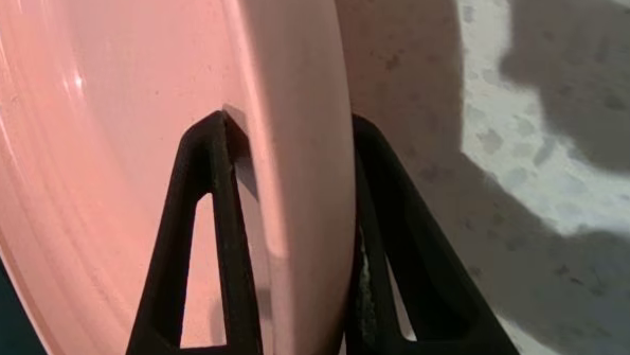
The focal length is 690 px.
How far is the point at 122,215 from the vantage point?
0.641ft

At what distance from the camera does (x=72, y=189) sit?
21.0cm

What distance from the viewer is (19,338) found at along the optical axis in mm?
251

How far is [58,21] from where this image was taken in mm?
203

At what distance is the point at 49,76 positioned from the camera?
0.211m

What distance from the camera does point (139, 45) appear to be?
174 mm

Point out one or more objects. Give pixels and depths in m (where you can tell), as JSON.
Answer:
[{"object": "pink plate", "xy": [95, 42], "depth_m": 0.191}, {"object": "speckled counter", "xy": [604, 95]}]

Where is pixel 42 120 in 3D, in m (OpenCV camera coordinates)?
(-0.090, -0.019, 0.215)

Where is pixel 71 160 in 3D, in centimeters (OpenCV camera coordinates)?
(-7.7, -0.5, 20.9)

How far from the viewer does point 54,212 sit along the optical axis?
214 mm

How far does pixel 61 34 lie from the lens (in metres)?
0.203
